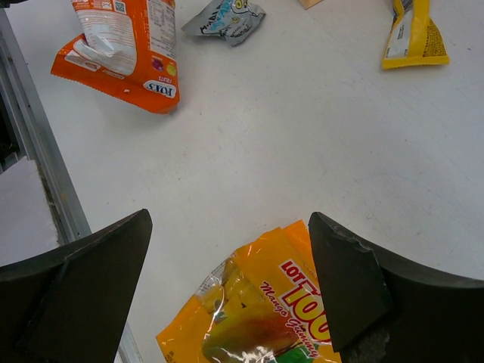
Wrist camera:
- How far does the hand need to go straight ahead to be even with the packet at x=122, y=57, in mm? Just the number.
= 209
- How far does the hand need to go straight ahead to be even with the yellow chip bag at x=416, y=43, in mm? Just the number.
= 236
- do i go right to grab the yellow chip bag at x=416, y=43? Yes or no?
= Yes
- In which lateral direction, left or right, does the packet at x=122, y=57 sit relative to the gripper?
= left
